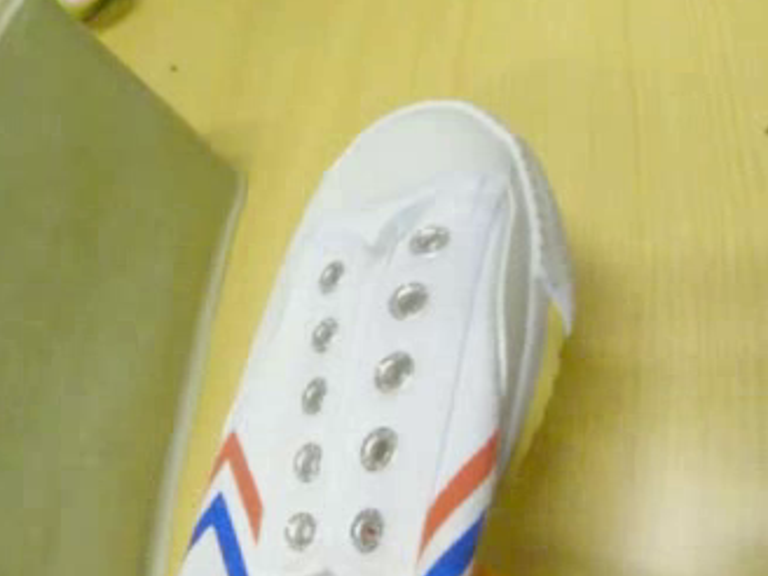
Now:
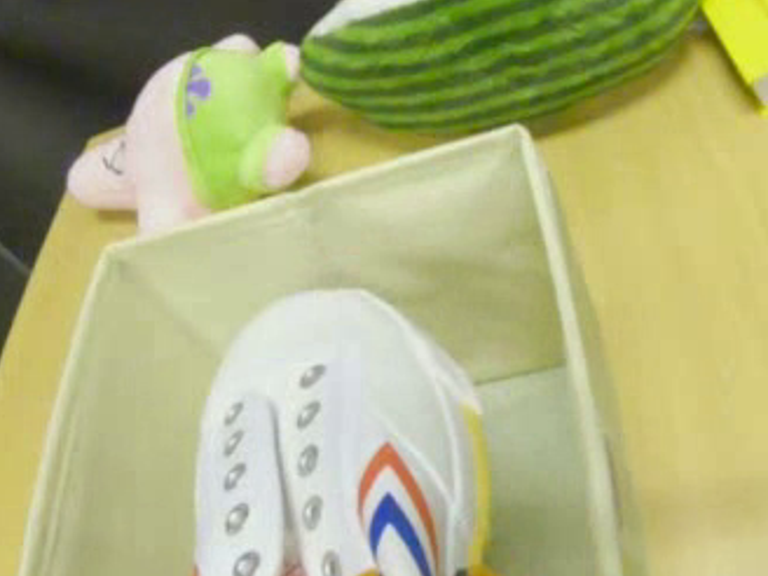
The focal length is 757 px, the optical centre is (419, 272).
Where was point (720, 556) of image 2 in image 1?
[228, 391]
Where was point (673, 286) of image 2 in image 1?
[318, 108]
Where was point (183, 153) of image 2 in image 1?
out of view
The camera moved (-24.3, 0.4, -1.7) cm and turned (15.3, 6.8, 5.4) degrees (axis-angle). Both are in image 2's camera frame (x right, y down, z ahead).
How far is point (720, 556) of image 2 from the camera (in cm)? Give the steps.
In image 1: (228, 391)
Lens distortion: too large to triangulate
Depth by eye ≈ 29.5 cm
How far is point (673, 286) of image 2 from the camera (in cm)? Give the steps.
In image 1: (318, 108)
Lens distortion: too large to triangulate
Depth by eye ≈ 40.1 cm
